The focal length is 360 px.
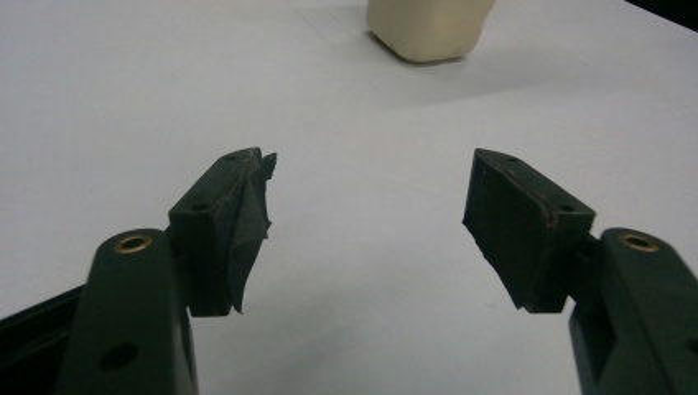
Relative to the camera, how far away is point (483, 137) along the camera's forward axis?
9.48 inches

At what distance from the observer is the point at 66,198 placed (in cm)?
15.9

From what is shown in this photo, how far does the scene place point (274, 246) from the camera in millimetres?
158

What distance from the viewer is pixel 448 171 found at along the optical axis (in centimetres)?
21.1

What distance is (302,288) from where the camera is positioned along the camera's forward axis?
146mm

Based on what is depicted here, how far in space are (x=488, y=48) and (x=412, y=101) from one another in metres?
0.144

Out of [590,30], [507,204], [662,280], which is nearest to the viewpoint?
[662,280]

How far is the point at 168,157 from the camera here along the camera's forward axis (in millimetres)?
185

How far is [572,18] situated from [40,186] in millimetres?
559

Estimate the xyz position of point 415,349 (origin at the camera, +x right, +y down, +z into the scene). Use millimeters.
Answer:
(25, 58, 136)

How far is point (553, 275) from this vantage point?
7.9 cm

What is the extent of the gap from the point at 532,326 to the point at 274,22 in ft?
0.989

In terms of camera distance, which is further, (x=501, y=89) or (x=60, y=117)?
(x=501, y=89)

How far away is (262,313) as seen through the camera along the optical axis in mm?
137

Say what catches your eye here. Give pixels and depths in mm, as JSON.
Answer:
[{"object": "cup", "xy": [428, 28], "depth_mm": 268}]

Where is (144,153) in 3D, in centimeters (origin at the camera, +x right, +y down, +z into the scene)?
(-10.6, -2.3, 18.4)

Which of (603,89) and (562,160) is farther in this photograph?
(603,89)

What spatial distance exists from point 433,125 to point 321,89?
82 mm
